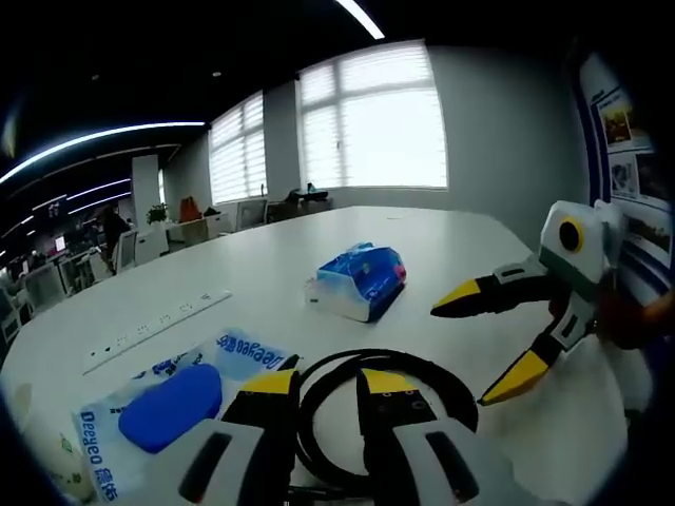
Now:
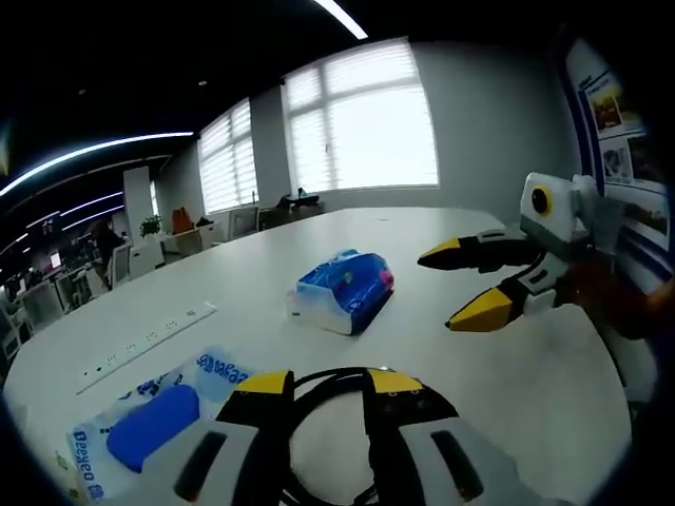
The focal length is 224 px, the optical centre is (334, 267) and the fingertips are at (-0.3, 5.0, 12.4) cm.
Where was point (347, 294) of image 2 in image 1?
[366, 283]
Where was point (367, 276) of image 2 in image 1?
[383, 268]
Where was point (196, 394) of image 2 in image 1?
[218, 373]
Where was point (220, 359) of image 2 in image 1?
[244, 339]
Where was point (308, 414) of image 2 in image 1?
[331, 392]
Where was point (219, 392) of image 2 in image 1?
[243, 371]
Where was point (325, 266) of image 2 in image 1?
[345, 256]
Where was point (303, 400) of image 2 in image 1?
[323, 380]
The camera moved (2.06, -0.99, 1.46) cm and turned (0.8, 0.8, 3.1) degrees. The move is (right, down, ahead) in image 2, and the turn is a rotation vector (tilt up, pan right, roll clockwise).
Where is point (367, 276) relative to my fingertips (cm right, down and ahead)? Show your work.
Same point in image 1: (383, 268)
Lens distortion: small
Corrected for the turn = (383, 268) rotated by (-0.8, -0.8, -3.1) degrees = (380, 269)
Parallax in x = 380 - 367 = 13 px
Pixels from centre = 380 - 334 = 46 px
Depth = (focal length * move right - pixels from centre * move ahead) / parallax = (224 * 2.06 - 46 * 1.46) / 13 = (461.44 - 67.16) / 13 = 394.28 / 13 = 30.3 cm
Right of the camera = (x - centre x) * depth / focal length = (367 - 334) * 30.3 / 224 = 4.5 cm
Down from the camera = (y - centre y) * depth / focal length = (276 - 267) * 30.3 / 224 = 1.2 cm
Offset = (right, down, depth) - fingertips = (4.5, 1.2, 30.3) - (-0.3, 5.0, 12.4) = (4.8, -3.8, 17.9) cm
Between the fingers? no
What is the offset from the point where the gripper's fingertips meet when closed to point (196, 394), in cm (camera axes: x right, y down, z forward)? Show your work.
Same point in image 1: (218, 373)
Lens distortion: too large to triangulate
Depth ≈ 13.8 cm
Right of the camera ≈ -11.5 cm
Down from the camera ≈ 10.6 cm
Offset = (right, down, depth) - fingertips = (-11.5, 10.6, 13.8) - (-0.3, 5.0, 12.4) = (-11.2, 5.6, 1.4) cm
Between the fingers? no
